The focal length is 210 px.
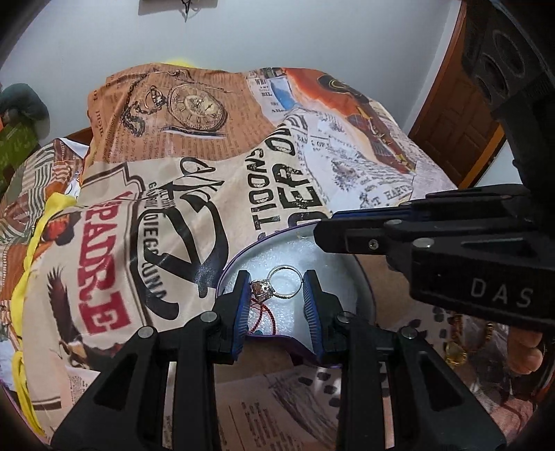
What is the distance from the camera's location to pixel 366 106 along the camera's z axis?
1.558 feet

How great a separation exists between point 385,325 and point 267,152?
7.88 inches

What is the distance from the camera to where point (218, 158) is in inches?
12.93

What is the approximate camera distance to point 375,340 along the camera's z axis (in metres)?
0.07

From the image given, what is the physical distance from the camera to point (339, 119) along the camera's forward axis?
35.1cm

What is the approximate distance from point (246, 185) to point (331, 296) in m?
0.13

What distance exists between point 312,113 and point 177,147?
229 mm

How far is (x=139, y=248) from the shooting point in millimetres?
135

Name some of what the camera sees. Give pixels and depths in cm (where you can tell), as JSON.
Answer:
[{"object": "stone", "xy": [261, 289], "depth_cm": 12.8}, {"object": "newspaper-print sheet", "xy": [194, 194], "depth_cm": 19.1}, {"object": "red thread bracelet", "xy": [265, 314]}, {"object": "heart-shaped tin", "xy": [333, 264], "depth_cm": 14.2}, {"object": "wooden door", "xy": [461, 115]}]

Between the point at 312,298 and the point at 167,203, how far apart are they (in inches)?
6.33

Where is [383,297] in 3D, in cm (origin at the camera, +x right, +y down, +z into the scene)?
(8.1, 5.7, 14.3)

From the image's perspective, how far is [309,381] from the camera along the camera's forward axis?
11.1cm

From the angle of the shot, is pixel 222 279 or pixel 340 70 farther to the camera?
pixel 340 70

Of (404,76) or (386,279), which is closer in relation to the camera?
(386,279)

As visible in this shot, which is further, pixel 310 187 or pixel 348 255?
pixel 310 187

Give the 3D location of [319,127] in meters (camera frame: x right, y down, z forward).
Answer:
(0.065, -0.149, 0.305)

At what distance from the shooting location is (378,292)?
0.15m

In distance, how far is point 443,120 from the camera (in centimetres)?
127.8
